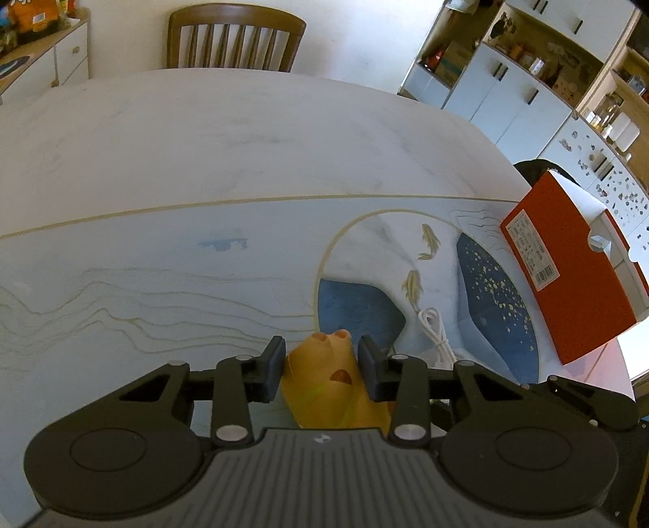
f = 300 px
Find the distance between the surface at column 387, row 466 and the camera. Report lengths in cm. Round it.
5 centimeters
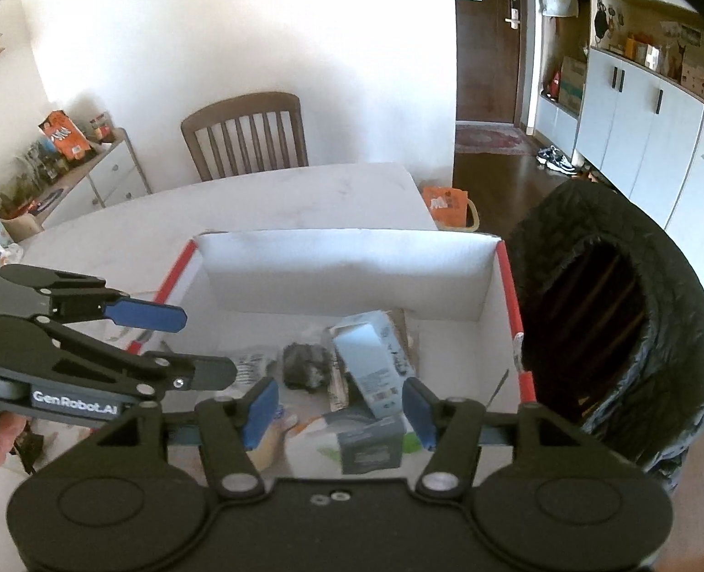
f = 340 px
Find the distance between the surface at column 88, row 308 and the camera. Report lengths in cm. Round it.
16 centimeters
